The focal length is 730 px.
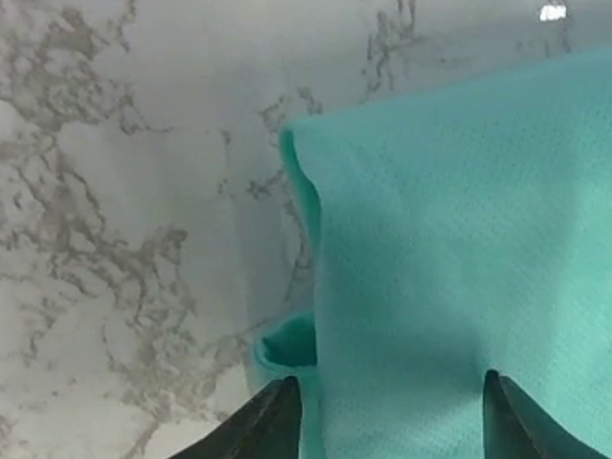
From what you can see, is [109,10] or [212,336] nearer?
[109,10]

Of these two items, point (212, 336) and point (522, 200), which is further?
point (212, 336)

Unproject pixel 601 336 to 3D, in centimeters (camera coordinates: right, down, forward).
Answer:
(6.4, 2.3, 15.0)

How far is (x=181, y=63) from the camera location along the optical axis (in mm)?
138

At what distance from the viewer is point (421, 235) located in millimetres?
124

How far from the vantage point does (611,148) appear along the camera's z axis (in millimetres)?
127

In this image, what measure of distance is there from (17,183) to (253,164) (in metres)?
0.043

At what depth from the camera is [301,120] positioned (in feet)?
0.413

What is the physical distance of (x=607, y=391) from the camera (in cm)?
15.7

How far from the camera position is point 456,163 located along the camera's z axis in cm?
12.3

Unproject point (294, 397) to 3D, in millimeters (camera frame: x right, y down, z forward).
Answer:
(-2, 32, 139)

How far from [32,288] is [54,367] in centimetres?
1.8

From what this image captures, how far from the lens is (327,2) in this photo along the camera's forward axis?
0.142 metres

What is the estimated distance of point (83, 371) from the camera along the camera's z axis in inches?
6.01

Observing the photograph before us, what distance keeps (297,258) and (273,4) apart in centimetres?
5.1

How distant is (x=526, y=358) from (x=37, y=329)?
0.098 m

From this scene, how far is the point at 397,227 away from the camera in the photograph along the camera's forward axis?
0.404 ft

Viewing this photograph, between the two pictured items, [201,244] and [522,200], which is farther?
[201,244]

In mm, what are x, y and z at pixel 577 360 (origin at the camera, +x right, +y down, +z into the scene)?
(59, 28, 150)

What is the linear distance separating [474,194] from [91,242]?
7.4cm
